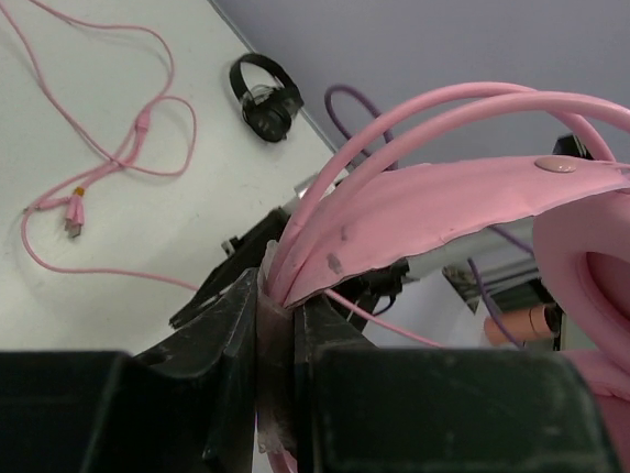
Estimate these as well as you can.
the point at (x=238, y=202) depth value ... 644 mm.
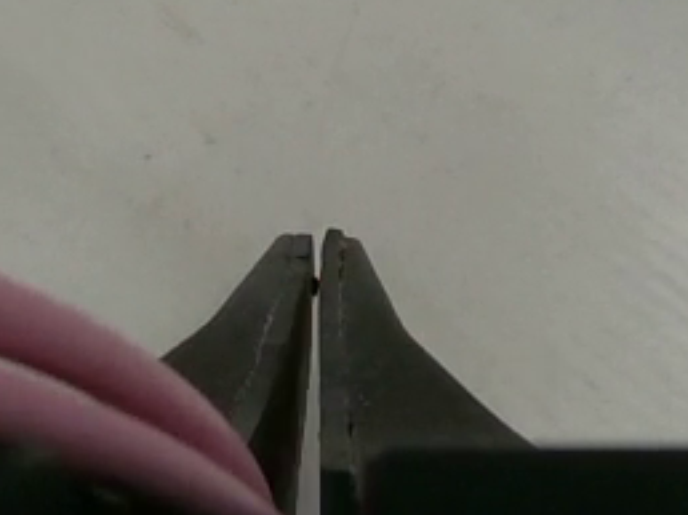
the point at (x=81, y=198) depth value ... 178 mm.
